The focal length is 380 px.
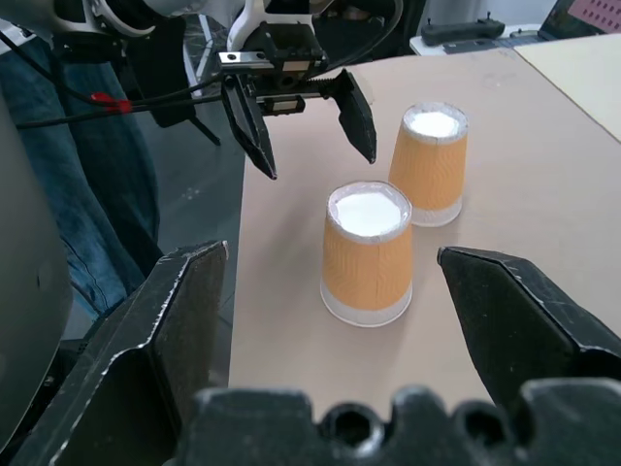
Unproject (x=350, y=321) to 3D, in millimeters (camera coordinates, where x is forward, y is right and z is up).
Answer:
(279, 33, -65)

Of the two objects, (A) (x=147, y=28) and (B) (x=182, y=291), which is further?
(A) (x=147, y=28)

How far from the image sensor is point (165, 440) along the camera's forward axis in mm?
66

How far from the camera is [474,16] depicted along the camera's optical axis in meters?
1.172

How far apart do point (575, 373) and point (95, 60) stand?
1.329ft

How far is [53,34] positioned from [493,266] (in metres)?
0.380

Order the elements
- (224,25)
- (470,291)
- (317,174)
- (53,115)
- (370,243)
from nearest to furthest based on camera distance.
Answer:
(470,291) → (370,243) → (224,25) → (317,174) → (53,115)

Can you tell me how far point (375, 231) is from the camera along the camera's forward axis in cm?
22.5

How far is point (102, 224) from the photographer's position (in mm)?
736

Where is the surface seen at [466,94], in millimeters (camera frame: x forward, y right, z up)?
(500, 212, 182)

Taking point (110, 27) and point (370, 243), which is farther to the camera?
point (110, 27)

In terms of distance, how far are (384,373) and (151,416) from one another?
0.214 m

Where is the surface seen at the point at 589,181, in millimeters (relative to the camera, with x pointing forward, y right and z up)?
(365, 275, 50)

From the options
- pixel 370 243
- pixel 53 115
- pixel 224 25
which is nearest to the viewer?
pixel 370 243

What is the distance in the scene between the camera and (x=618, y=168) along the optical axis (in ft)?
1.231

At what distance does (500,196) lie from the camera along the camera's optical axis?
1.178ft

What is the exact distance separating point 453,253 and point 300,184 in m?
0.305

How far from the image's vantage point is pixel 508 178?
14.84 inches

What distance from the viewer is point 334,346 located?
26.9 centimetres

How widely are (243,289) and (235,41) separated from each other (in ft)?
0.614

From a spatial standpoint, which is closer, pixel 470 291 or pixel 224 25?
pixel 470 291

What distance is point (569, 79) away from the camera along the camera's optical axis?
506mm

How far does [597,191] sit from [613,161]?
0.194 feet
